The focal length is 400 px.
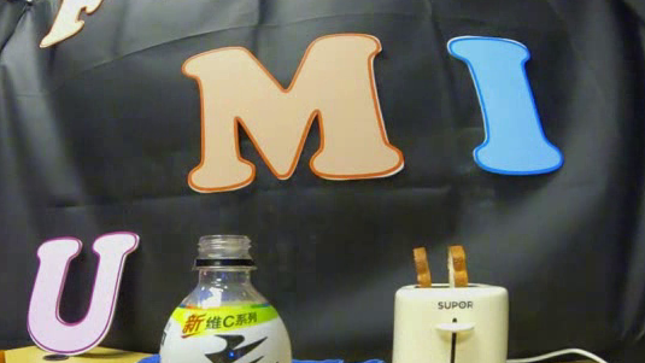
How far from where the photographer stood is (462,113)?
2.423ft

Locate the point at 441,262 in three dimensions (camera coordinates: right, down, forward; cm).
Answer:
(21.1, 14.8, 63.5)

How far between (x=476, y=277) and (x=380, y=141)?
1.079 ft

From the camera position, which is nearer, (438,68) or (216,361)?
(216,361)

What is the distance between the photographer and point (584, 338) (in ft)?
1.739

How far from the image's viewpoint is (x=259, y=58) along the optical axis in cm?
81.7

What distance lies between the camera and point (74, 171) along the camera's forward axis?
83.9cm

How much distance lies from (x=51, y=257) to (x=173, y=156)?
0.425 metres

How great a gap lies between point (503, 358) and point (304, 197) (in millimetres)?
481

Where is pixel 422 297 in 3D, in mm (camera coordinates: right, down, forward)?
(104, 126, 362)

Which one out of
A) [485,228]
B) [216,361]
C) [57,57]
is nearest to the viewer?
[216,361]

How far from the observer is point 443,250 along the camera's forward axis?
657mm

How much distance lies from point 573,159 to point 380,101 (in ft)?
1.380

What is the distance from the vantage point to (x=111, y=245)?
741 mm

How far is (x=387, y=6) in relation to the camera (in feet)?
2.739

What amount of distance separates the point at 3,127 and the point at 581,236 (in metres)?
1.561

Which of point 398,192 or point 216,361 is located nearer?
point 216,361

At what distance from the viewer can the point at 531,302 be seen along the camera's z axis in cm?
57.5

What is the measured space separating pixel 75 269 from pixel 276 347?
0.839 meters

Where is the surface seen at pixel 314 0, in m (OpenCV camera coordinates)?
(0.001, -0.510, 0.857)

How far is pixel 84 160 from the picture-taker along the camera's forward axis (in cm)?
83.9

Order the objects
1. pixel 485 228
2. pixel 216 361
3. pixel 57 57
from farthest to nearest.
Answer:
pixel 57 57 → pixel 485 228 → pixel 216 361

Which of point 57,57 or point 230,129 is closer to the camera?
point 230,129
